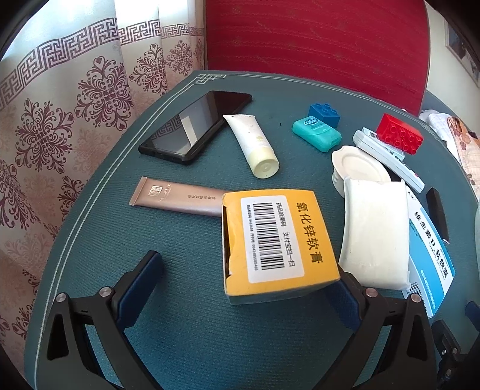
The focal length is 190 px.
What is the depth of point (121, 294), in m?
0.063
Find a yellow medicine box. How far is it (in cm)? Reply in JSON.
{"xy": [277, 247], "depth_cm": 6.5}
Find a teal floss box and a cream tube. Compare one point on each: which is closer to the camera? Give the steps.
Teal floss box: pixel (319, 134), depth ≈ 17.4 cm
Cream tube: pixel (259, 153), depth ≈ 14.4 cm
Depths: 14.4 < 17.4
Answer: cream tube
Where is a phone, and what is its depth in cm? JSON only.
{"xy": [179, 141], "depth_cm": 17.9}
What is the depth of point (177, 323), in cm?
8.9
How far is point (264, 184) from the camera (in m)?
0.153
